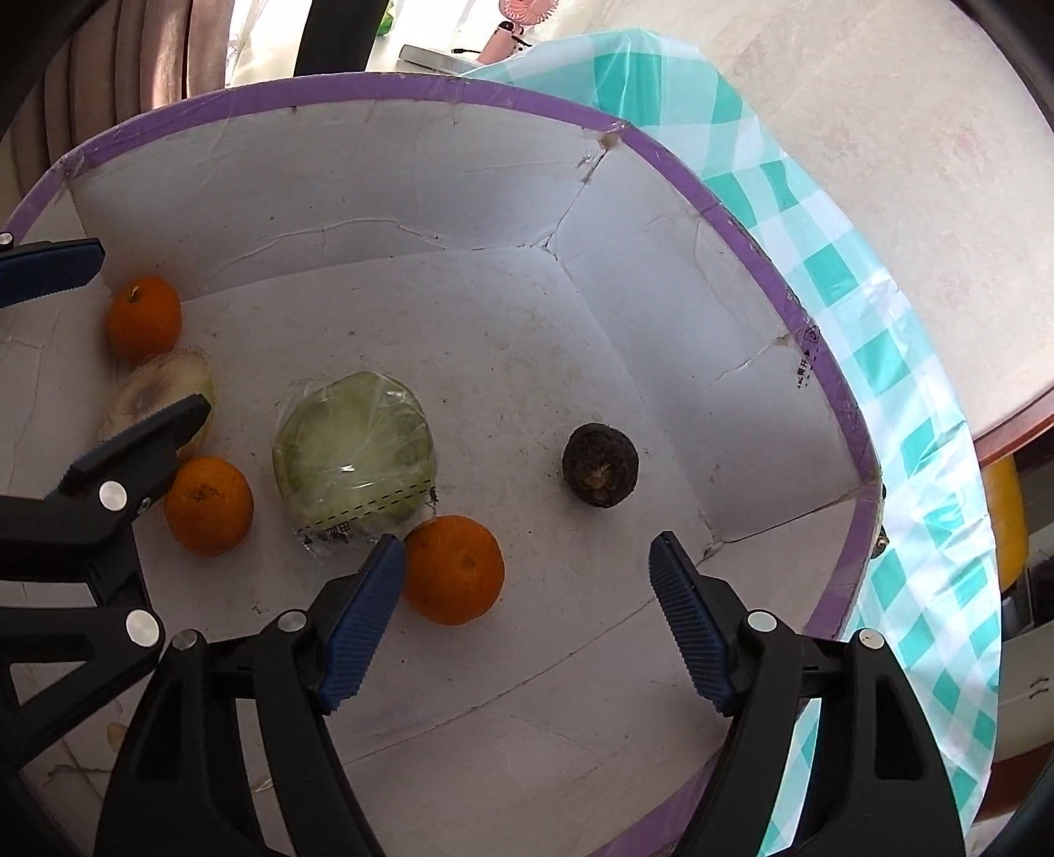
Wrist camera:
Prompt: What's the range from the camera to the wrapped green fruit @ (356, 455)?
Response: 13.1 centimeters

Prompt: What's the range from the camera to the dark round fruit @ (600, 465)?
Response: 18.8 centimeters

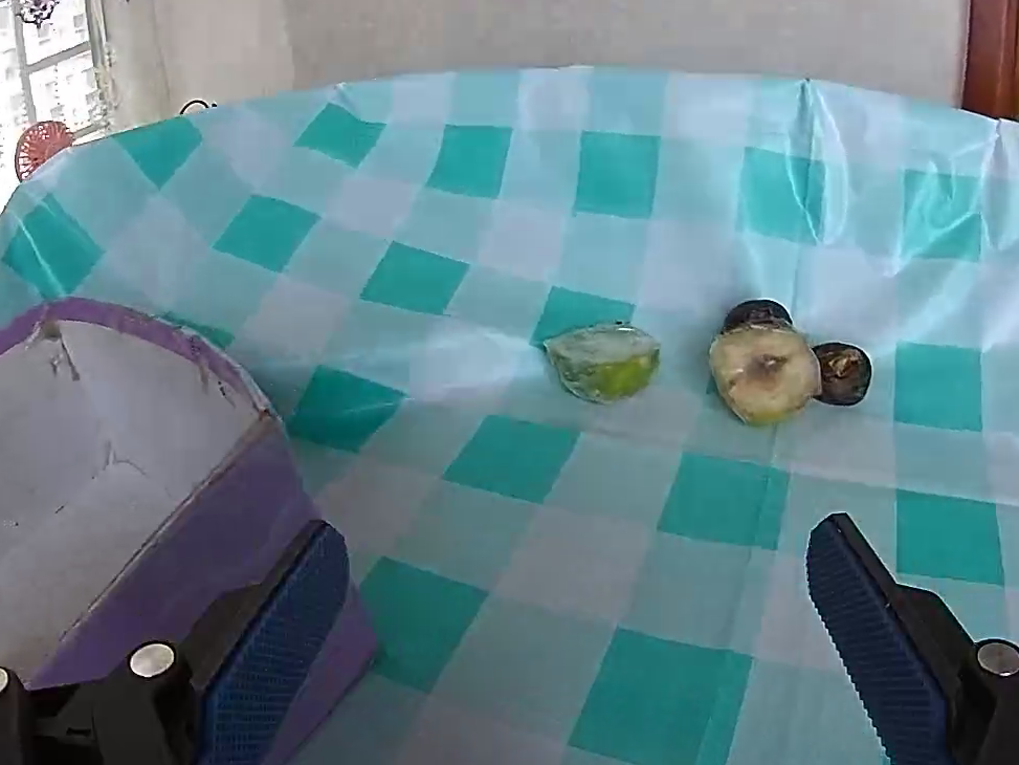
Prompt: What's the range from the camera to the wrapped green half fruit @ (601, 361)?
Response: 35.0 centimeters

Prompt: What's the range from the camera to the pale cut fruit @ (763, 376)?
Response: 34.6 centimeters

